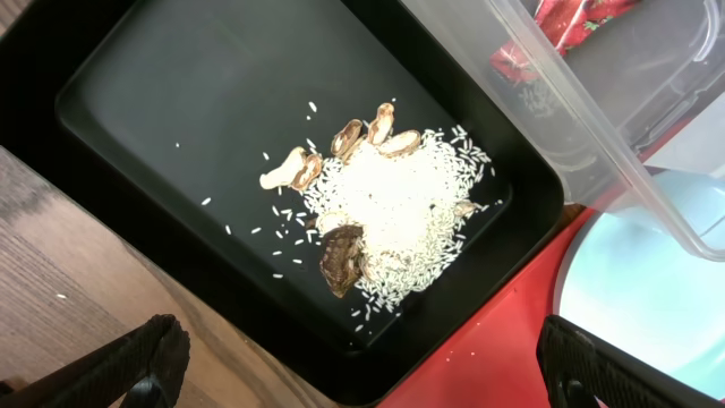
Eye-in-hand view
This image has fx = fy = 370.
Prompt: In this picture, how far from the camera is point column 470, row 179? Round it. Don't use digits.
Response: twenty-four centimetres

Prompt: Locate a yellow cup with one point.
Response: yellow cup not visible

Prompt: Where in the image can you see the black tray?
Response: column 171, row 102

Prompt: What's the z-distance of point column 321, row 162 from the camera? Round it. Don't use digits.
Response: twenty-three centimetres

